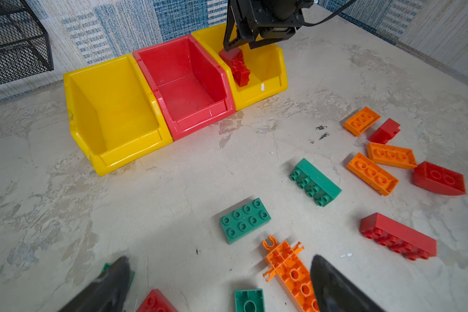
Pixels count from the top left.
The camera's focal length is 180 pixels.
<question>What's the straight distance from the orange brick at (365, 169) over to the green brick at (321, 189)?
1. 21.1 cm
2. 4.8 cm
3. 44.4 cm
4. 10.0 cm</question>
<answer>4. 10.0 cm</answer>
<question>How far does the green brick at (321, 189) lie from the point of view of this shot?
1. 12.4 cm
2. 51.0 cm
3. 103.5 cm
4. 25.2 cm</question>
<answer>4. 25.2 cm</answer>
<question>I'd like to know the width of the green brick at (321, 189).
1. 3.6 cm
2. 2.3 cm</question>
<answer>1. 3.6 cm</answer>
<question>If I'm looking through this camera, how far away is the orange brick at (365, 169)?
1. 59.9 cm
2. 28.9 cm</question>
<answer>2. 28.9 cm</answer>
